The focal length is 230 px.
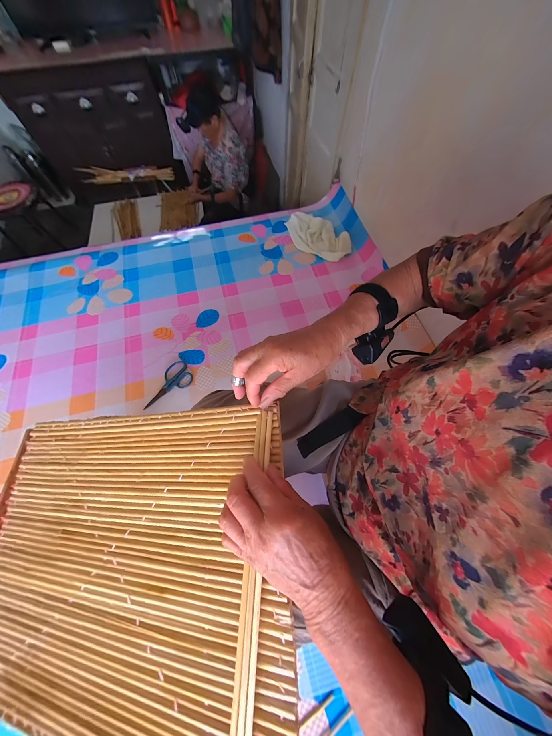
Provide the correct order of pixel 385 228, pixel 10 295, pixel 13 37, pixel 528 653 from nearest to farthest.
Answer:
pixel 528 653, pixel 385 228, pixel 10 295, pixel 13 37

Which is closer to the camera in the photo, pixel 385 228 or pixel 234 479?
pixel 234 479

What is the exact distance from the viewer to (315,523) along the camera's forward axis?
210mm

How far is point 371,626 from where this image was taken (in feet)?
0.601

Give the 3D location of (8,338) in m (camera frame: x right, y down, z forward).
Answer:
(-0.886, -0.099, 0.769)

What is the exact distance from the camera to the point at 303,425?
35.7 cm

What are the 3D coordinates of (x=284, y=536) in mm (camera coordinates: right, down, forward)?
(7, 141, 194)

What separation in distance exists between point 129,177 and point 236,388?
7.284 ft

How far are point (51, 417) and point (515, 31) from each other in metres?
1.154

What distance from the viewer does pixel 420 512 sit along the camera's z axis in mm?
229

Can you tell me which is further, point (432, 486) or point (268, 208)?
point (268, 208)

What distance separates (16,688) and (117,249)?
3.636ft

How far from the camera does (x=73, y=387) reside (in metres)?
0.718

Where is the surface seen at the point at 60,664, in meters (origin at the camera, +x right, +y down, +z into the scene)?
(-0.249, 0.344, 0.269)

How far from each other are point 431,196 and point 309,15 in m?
1.123

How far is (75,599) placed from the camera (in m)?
0.291

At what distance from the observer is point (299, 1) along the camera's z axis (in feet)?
3.308

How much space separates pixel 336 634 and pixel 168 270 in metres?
1.026

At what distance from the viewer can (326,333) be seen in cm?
26.9

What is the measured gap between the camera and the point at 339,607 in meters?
0.186

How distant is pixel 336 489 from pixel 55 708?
15.43 inches

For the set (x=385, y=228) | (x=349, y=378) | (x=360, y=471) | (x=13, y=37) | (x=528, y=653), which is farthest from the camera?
(x=13, y=37)

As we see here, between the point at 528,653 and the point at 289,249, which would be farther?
the point at 289,249
